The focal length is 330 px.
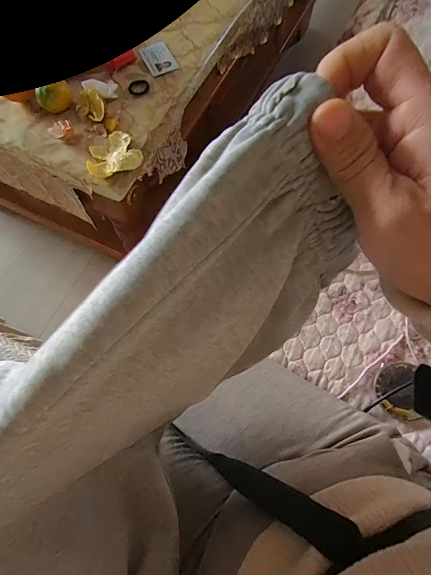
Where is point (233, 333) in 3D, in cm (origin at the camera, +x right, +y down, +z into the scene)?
(0.9, 2.3, 17.0)

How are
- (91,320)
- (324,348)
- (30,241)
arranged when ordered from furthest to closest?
(30,241) > (324,348) > (91,320)

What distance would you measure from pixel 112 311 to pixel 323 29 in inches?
76.55

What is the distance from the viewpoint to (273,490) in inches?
11.51

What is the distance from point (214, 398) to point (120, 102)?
1.772ft

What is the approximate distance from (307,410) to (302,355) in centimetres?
10.9

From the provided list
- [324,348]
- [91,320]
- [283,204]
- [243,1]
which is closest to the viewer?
[91,320]

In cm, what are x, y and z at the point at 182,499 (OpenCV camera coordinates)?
(-3.6, 23.4, 36.8)

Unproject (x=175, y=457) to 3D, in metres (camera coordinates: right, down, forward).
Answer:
(-0.047, 0.201, 0.395)

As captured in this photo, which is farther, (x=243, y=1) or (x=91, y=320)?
(x=243, y=1)

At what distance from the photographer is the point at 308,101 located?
133mm

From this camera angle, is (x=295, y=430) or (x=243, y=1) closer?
(x=295, y=430)

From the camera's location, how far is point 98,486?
0.965 feet

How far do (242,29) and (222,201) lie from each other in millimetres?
817

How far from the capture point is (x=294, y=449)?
36.4 cm

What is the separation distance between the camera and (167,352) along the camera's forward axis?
0.159 m

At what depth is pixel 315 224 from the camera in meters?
0.164

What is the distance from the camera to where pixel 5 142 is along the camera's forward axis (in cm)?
58.1

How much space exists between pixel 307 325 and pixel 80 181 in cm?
43.9

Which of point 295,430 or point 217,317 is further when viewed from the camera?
point 295,430

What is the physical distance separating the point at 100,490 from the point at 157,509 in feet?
0.203

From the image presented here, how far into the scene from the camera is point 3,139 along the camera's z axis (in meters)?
0.583

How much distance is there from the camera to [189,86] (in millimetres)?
628
